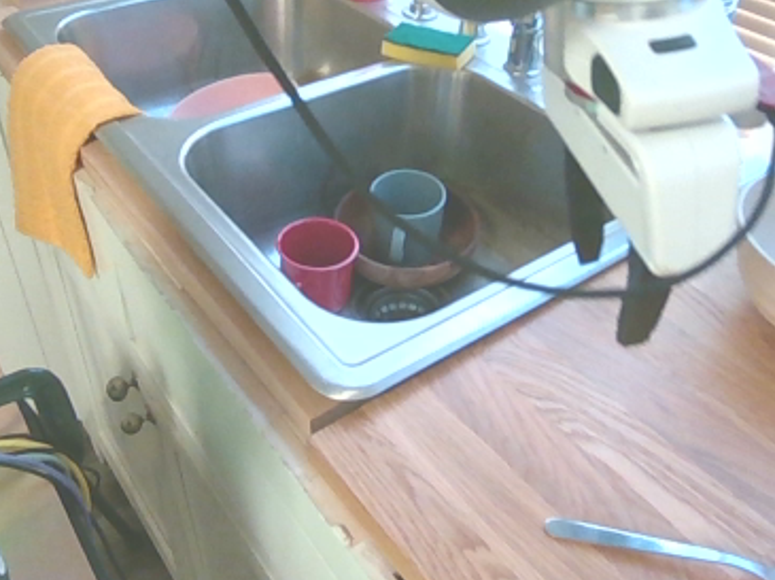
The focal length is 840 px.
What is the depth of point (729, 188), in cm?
37.8
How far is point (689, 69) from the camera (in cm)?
36.8
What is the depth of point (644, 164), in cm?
37.6
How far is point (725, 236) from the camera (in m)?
0.390
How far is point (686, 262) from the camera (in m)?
0.395
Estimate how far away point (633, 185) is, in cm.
41.4
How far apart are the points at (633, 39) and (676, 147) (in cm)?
5.4
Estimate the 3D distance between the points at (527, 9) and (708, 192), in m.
0.119
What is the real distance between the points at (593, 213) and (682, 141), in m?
0.178
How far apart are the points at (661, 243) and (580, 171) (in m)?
0.146
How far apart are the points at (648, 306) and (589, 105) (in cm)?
11.8
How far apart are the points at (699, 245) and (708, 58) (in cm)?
8.6
